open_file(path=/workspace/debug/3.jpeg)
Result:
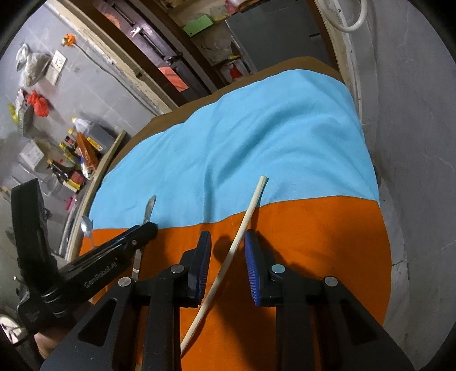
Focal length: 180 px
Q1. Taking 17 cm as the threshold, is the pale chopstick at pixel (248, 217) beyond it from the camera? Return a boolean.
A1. false

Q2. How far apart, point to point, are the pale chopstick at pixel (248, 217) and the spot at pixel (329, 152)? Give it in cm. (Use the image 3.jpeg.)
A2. They're about 8.0 cm apart.

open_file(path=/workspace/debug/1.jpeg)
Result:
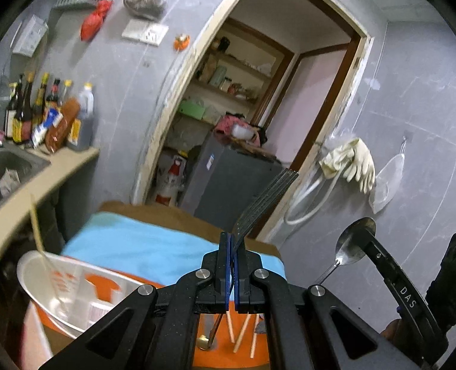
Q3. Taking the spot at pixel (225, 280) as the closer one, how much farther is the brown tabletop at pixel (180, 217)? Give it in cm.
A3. That's about 40.9 cm.

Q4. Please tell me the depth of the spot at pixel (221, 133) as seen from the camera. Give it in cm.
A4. Somewhere near 160.4 cm.

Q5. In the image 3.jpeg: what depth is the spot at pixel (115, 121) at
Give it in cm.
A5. That's 63.2 cm.

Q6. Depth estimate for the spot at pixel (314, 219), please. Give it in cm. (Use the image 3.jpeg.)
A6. It's 10.3 cm away.

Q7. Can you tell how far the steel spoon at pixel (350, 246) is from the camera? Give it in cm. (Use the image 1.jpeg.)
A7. About 15.8 cm from the camera.

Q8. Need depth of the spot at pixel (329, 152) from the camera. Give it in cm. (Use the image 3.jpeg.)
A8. The depth is 11.5 cm.

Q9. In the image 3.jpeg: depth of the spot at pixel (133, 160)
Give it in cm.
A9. I'd estimate 26.6 cm.

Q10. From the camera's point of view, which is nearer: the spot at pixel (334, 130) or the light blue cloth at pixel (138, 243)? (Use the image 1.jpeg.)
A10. the light blue cloth at pixel (138, 243)

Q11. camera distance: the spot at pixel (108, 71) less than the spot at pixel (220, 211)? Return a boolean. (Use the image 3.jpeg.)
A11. false

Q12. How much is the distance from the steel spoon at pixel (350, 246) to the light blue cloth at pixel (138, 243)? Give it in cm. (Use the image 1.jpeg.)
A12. They're about 36.9 cm apart.

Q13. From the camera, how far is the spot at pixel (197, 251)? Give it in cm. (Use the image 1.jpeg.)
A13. The camera is 40.1 cm from the spot at pixel (197, 251).

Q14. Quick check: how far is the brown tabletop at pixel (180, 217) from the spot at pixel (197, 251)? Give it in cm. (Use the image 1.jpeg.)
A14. It's about 11.9 cm.

